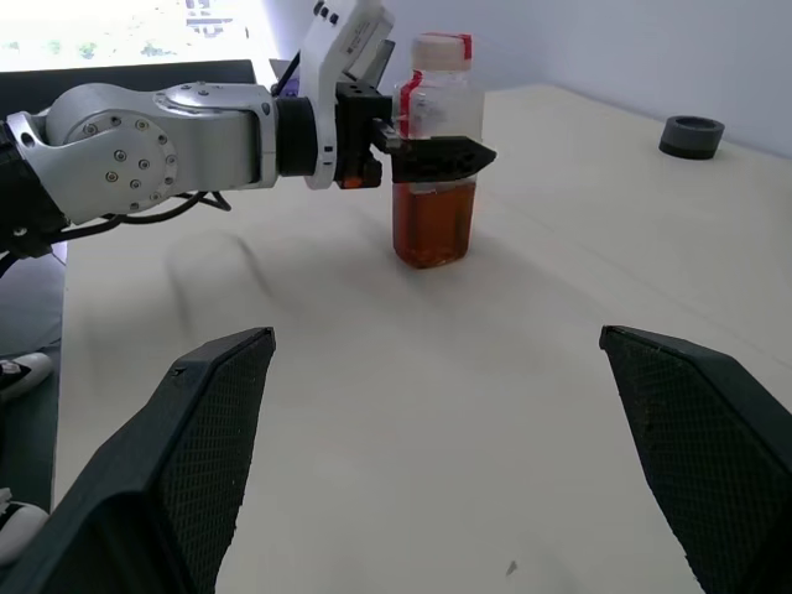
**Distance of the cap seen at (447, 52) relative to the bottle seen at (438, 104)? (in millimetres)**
Approximately 34 mm.

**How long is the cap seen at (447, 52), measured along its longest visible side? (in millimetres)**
Approximately 40 mm.

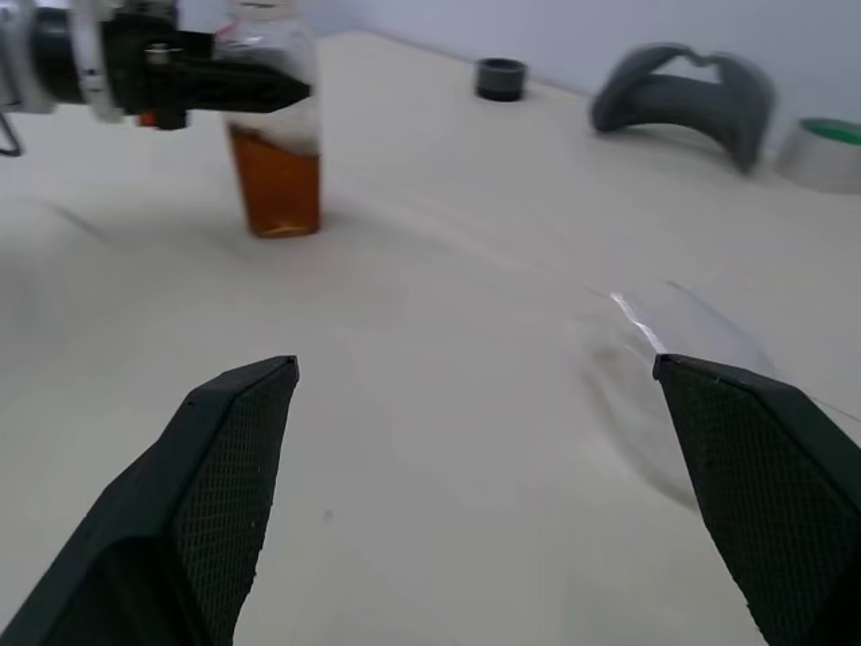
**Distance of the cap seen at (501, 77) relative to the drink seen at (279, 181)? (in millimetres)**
Approximately 405 mm.

